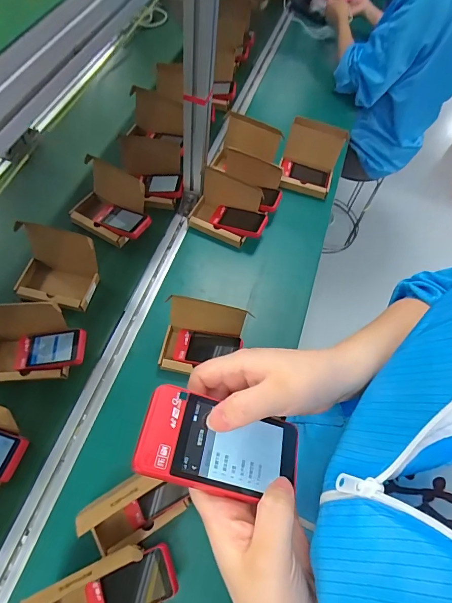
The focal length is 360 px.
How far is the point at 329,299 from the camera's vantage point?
8.401 feet

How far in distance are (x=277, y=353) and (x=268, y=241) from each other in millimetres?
568

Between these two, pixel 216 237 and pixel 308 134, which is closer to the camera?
pixel 216 237

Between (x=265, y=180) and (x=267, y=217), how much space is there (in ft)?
0.467

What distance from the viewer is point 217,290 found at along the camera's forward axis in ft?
2.569

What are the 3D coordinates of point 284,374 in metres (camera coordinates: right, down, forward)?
(0.043, 0.054, 0.269)

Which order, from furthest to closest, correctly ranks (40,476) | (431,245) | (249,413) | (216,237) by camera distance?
1. (431,245)
2. (216,237)
3. (40,476)
4. (249,413)

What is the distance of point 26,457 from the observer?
1.955 ft

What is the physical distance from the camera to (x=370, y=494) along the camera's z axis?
0.198m

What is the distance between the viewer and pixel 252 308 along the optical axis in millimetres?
781

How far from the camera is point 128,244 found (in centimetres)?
84.6

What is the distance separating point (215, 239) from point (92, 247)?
10.76 inches

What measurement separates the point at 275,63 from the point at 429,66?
1.876 ft

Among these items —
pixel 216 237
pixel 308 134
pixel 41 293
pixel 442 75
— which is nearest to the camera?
pixel 41 293

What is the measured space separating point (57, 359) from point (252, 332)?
1.249 ft

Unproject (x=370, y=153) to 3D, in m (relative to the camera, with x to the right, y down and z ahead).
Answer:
(0.513, -0.528, 1.294)

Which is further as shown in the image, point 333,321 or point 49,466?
point 333,321

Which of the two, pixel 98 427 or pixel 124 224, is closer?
pixel 98 427

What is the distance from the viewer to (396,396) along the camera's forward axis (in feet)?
0.826

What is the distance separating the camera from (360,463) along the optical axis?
244 mm

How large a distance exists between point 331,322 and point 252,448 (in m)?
2.440

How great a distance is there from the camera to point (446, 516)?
0.673 ft

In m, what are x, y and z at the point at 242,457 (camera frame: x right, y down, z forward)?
(0.012, 0.115, 0.267)
